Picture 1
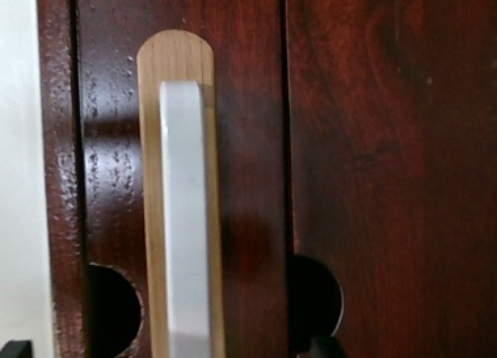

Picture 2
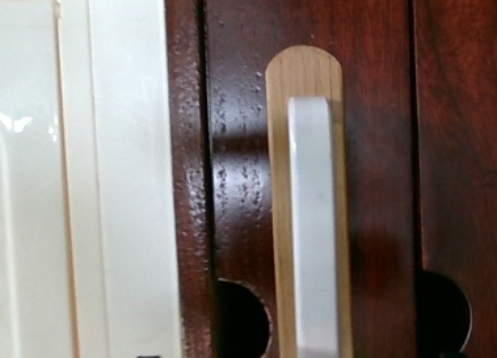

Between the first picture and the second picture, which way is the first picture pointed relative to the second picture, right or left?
right

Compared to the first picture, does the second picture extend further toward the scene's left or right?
left

